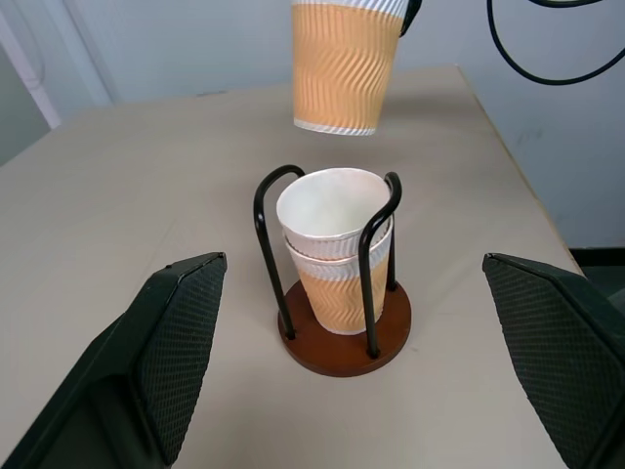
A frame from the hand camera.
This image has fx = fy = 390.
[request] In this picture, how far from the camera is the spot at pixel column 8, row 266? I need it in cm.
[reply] 42.5cm
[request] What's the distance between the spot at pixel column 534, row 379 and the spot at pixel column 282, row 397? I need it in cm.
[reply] 21.1cm
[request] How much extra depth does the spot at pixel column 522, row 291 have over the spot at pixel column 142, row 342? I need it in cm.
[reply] 2.3cm
